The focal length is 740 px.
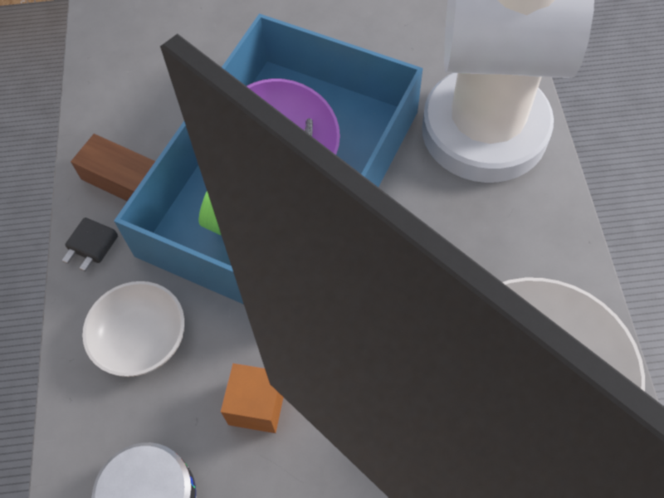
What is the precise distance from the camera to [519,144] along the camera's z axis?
789 millimetres

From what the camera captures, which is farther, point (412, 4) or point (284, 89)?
point (412, 4)

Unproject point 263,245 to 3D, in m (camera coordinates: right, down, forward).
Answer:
(-0.030, -0.002, 0.326)

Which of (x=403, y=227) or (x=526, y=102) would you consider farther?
(x=526, y=102)

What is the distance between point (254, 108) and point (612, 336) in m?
0.530

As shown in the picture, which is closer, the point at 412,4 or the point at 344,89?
the point at 344,89

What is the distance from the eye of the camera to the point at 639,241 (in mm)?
1665

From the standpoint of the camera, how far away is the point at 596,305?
670mm

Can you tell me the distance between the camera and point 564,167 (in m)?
0.816

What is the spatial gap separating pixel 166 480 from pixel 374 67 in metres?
0.481

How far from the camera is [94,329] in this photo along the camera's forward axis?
2.369ft

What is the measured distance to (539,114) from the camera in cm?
80.8

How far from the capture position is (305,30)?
822 mm

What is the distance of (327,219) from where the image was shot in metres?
0.249

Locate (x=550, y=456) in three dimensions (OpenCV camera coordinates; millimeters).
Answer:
(74, 70, 248)

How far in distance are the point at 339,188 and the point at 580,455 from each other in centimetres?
11.2

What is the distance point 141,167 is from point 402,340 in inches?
22.59
